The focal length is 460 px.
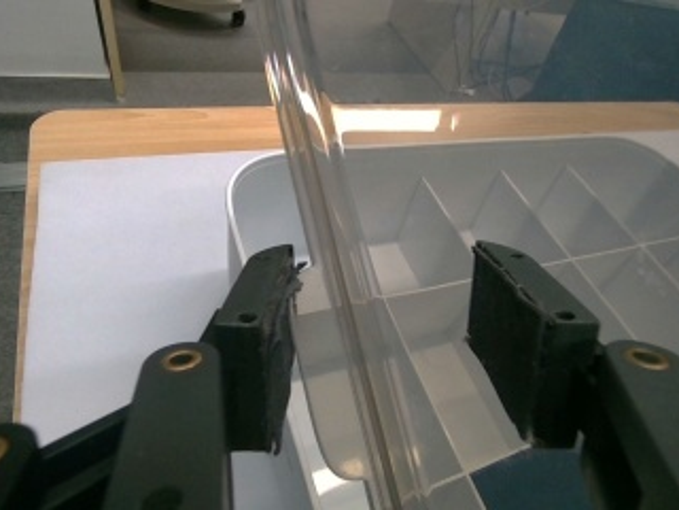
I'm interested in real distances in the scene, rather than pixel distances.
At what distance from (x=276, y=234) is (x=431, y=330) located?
0.127m

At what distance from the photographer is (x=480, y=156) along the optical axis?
180mm

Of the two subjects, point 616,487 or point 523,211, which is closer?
point 616,487

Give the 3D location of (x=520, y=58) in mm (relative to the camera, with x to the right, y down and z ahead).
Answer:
(73, -80, 186)

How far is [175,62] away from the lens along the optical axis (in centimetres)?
145.9

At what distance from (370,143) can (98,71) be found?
52.33 inches

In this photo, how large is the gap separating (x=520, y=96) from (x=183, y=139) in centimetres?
27.2

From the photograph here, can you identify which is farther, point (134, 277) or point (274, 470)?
point (134, 277)

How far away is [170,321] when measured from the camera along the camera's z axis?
0.247 meters

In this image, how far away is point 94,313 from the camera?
0.241 m

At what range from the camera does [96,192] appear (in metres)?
0.295

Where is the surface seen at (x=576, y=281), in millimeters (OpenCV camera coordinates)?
(94, 10, 182)

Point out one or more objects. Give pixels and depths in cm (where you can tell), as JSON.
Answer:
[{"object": "divided organizer box", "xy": [567, 224], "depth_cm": 18.8}, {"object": "white-covered worktop", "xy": [132, 245], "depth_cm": 27.4}, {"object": "clear lid", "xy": [312, 200]}]

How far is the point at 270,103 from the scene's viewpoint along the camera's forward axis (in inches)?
56.24

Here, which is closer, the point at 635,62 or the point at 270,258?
the point at 270,258

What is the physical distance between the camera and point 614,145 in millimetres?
198

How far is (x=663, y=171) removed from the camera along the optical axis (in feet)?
0.664
